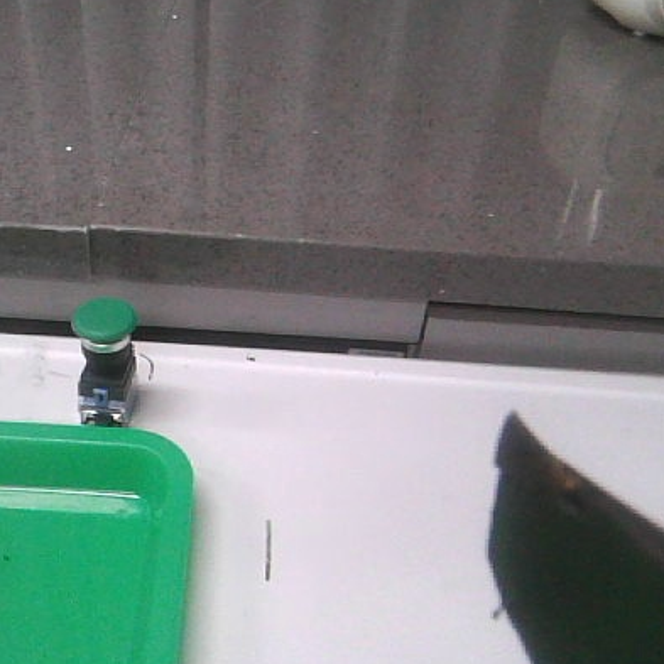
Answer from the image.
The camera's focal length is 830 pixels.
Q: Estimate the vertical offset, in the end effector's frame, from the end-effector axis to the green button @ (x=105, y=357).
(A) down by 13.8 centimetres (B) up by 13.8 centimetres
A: A
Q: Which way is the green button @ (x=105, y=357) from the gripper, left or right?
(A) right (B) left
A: B
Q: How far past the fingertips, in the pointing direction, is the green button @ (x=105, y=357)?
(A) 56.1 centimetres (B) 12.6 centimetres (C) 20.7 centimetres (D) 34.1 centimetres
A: D
